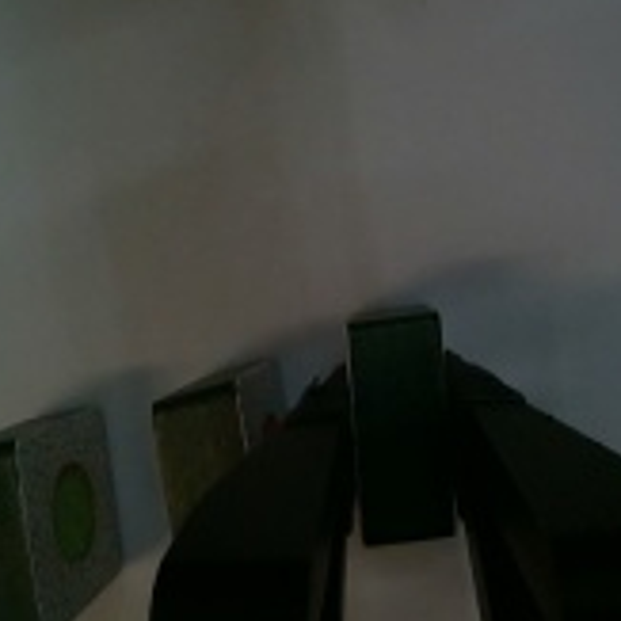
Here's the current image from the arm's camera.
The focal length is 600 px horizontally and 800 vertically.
Q: is the spot at pixel <291, 59> further away than 30 centimeters from cam
(yes/no)
A: No
Q: How far from the camera would you say the spot at pixel <607, 523> is in cm?
A: 7
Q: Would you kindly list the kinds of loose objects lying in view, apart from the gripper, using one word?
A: Blocks
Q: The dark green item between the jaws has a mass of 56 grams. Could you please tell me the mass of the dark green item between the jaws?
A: 56 grams
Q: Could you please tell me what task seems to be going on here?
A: The gripper seems to be picking up or placing a small block.
Q: From the spot at pixel <451, 70>, how far is the spot at pixel <70, 535> in cm?
A: 14
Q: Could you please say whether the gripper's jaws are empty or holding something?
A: The jaws appear to be holding something between them.
Q: The spot at pixel <451, 70> is how far from the camera in cm?
A: 16
